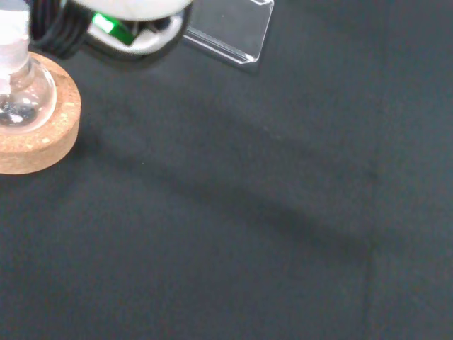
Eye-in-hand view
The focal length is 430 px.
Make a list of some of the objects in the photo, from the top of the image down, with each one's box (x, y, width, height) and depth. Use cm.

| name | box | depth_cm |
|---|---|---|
| clear plastic tray | [185, 0, 89, 68] | 42.0 |
| clear glass flask | [0, 0, 57, 134] | 26.1 |
| round cork stand | [0, 53, 81, 122] | 26.7 |

